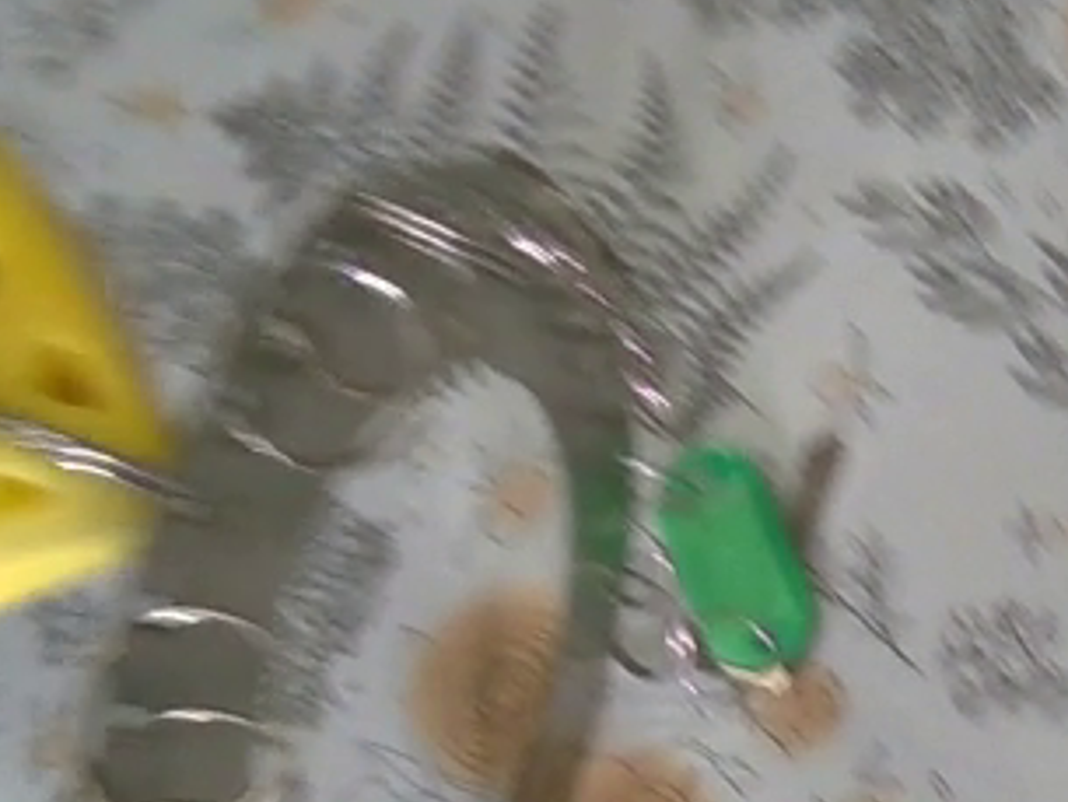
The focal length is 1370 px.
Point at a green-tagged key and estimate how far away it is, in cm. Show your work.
Pixel: (733, 562)
Opposite edges: (687, 451), (783, 680)
Size in the image = sqrt((783 - 687)**2 + (680 - 451)**2) = 248 px
Real size ~ 5.1 cm
Distance from the camera = focal length * real size / size in the image = 1370 * 5.1 / 248 = 28.2 cm
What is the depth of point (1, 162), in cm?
12.8
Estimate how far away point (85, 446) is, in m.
0.130
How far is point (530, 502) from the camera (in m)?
0.282
